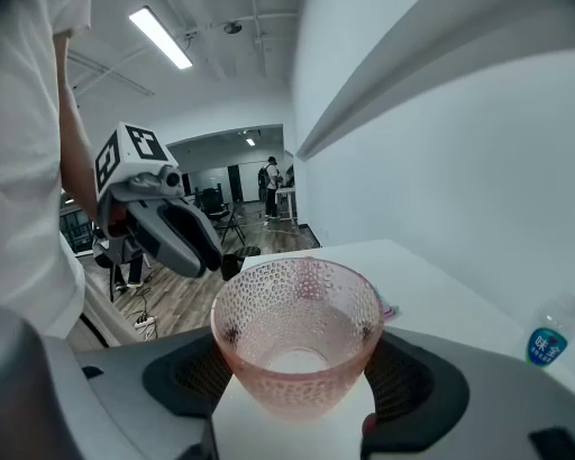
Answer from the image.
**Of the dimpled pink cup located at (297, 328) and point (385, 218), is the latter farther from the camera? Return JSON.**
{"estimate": true}

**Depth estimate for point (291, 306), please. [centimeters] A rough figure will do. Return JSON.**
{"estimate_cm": 10}

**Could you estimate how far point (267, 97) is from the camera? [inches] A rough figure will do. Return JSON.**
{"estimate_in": 110}

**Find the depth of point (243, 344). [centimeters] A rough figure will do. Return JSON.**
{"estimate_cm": 9}

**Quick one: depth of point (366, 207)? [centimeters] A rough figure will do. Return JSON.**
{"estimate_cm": 97}

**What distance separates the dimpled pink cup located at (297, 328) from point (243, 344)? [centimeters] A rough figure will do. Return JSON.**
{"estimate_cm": 4}

